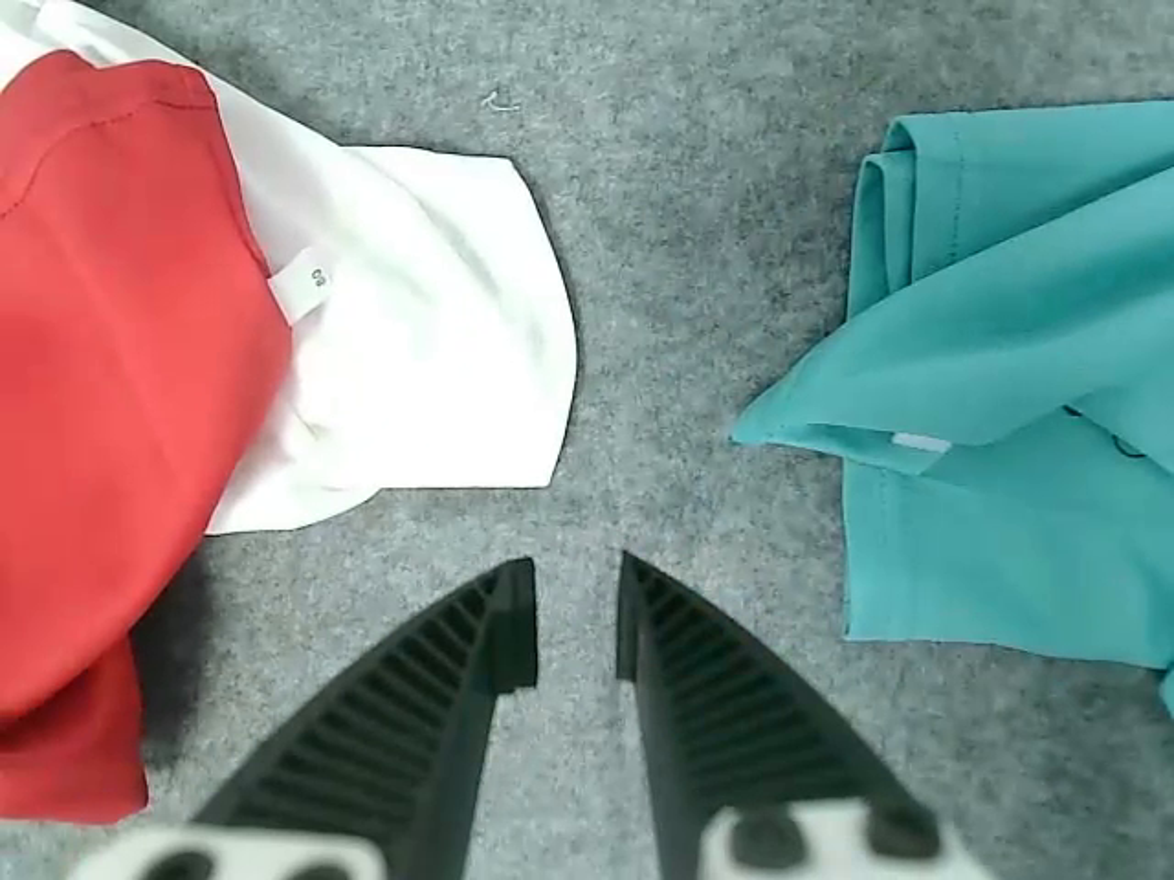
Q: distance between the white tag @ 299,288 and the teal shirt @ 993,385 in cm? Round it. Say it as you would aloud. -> eighteen centimetres
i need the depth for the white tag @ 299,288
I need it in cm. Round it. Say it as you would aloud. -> twenty-one centimetres
